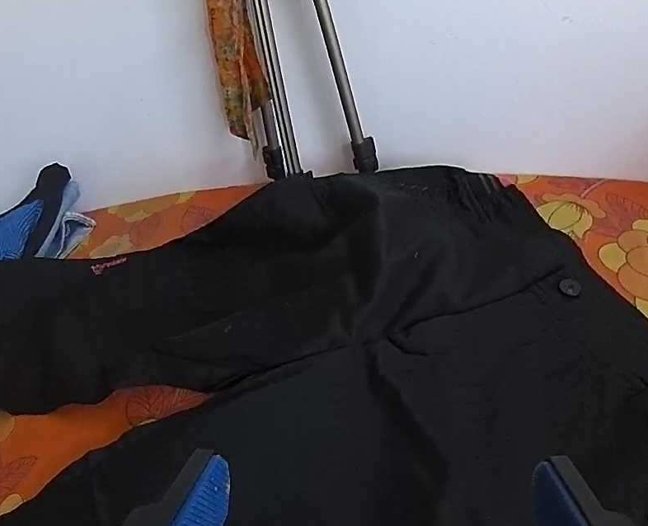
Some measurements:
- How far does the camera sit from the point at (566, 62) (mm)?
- 444 millimetres
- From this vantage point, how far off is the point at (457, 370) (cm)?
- 30.7 centimetres
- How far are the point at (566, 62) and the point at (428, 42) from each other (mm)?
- 140 millimetres
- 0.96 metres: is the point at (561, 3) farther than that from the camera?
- No
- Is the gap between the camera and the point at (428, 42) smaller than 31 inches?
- Yes
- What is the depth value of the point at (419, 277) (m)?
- 0.376 metres
